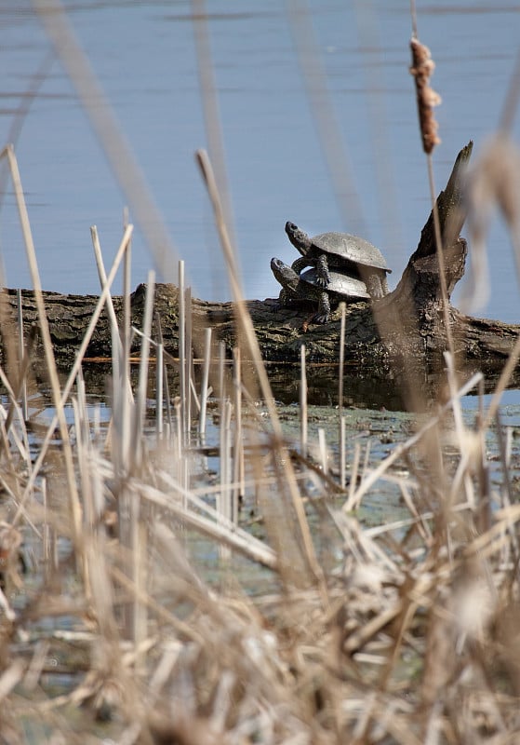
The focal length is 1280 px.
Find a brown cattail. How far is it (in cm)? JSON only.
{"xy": [425, 94], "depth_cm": 172.3}
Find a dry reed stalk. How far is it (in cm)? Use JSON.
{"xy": [267, 396], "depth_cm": 190.7}
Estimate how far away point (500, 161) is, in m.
1.60
